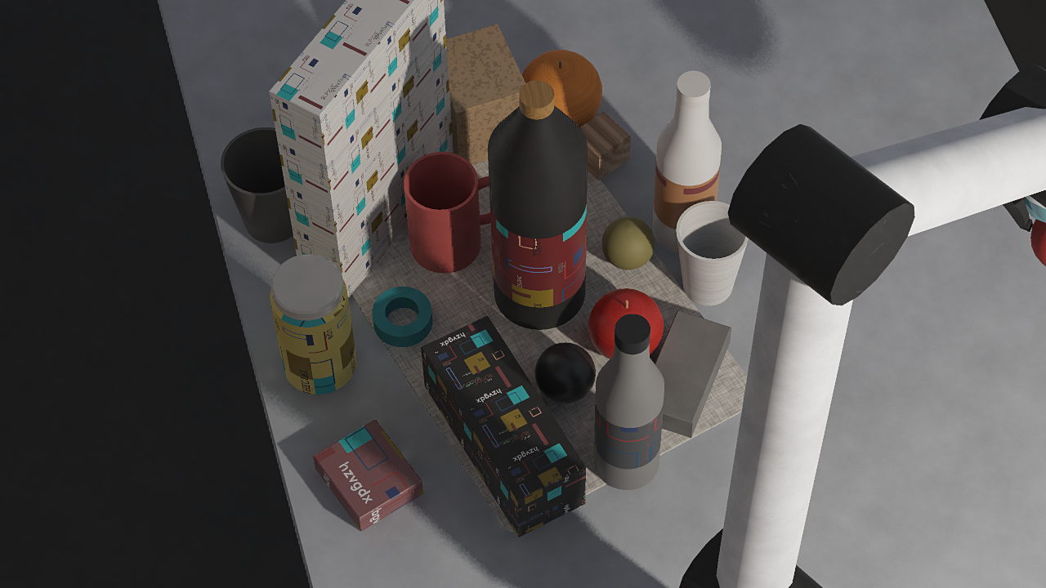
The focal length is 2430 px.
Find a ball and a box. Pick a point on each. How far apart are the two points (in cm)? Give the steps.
Ball: pixel (565, 372), depth ≈ 222.2 cm
Box: pixel (368, 474), depth ≈ 220.1 cm
Gap across the image ≈ 20.1 cm
Depth gap = 222.2 - 220.1 = 2.1 cm
Total distance = sqrt(gap across the image^2 + depth gap^2) = sqrt(20.1^2 + 2.1^2) = 20.2 cm
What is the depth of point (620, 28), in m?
2.508
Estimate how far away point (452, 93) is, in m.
2.346
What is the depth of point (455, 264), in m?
2.335
